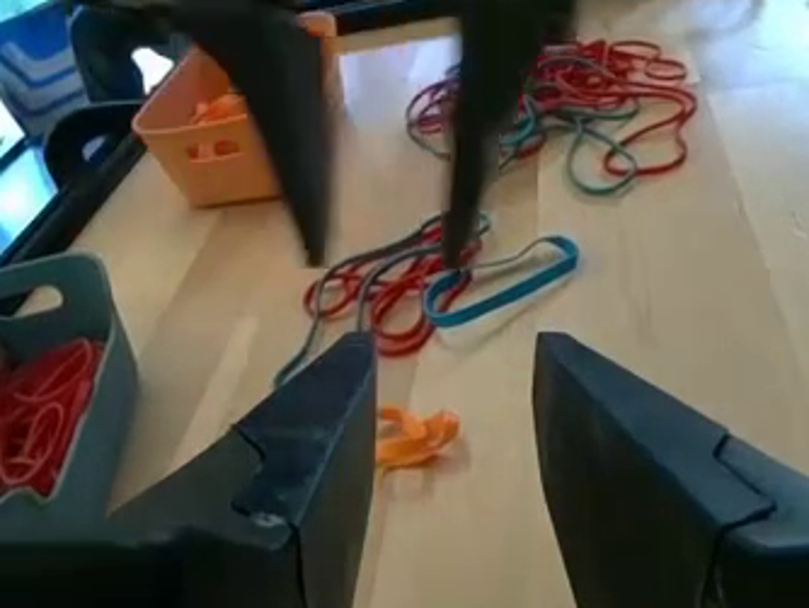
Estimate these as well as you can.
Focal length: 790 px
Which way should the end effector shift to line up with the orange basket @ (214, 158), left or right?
left
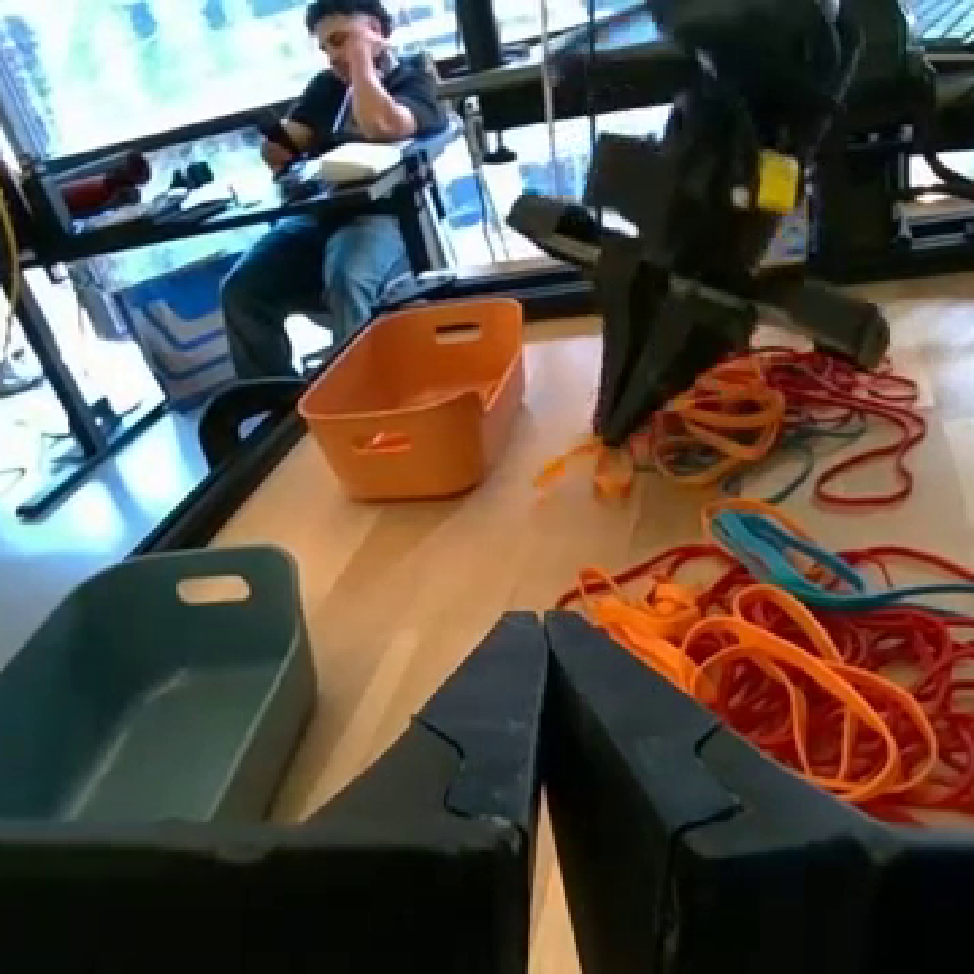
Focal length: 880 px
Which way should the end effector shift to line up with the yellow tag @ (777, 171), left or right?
right
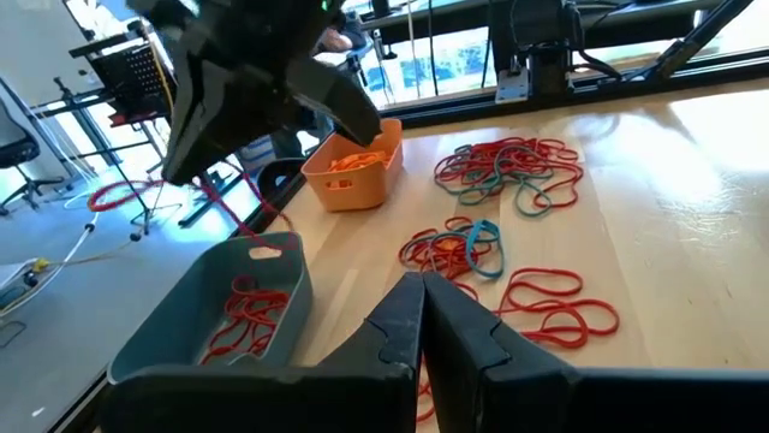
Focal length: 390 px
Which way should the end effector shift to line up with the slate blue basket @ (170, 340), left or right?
left
